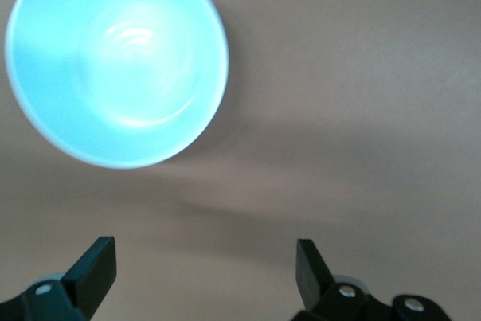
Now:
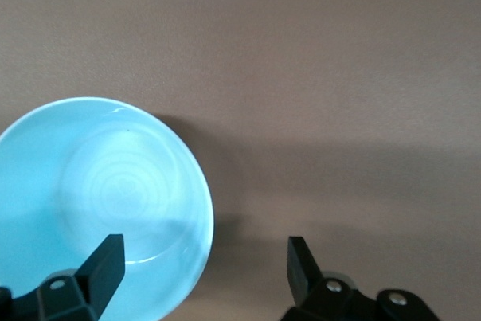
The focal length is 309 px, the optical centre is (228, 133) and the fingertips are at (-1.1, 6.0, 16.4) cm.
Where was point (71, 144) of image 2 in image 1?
[98, 4]
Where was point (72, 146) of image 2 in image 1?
[99, 5]
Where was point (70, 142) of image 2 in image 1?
[98, 1]
